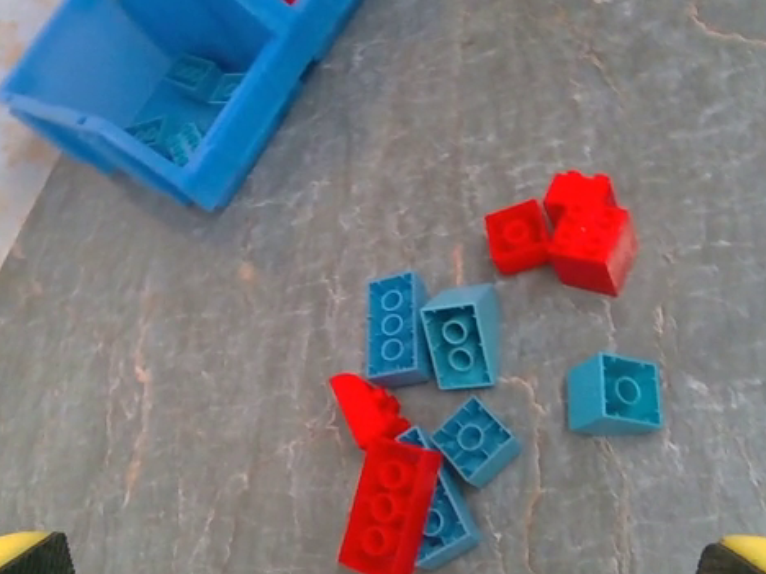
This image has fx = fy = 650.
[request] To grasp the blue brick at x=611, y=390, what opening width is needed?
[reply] Maybe 4.2 cm.
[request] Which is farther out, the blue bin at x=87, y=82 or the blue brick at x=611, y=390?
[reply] I'd go with the blue bin.
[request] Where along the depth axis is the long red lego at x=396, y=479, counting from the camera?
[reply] The depth is 30.9 cm.
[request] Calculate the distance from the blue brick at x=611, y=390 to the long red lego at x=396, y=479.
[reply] My estimate is 11.0 cm.
